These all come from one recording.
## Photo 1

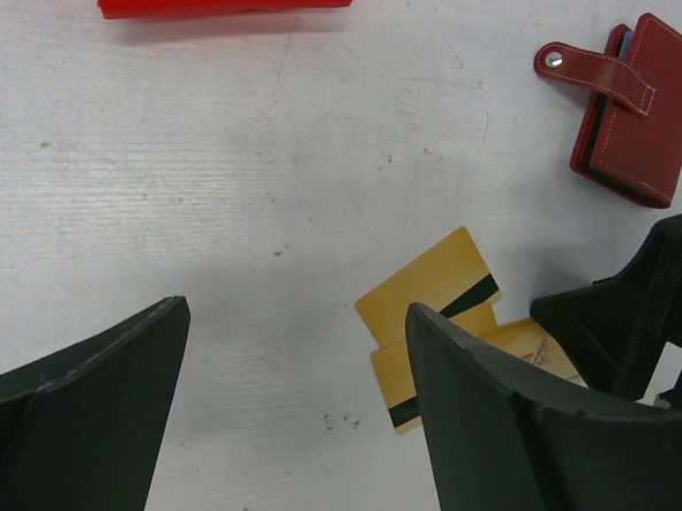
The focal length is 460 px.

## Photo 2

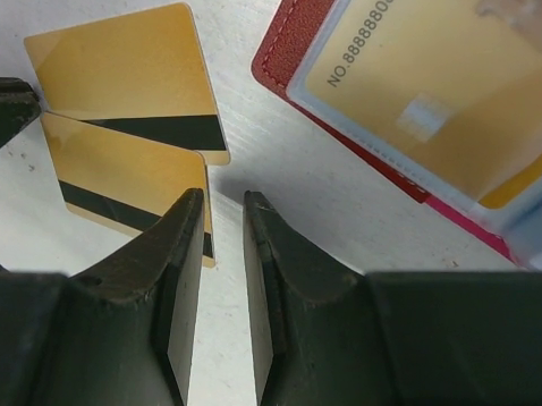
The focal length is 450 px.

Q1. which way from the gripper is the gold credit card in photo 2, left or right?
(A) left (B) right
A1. B

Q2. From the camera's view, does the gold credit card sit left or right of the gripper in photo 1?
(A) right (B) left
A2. A

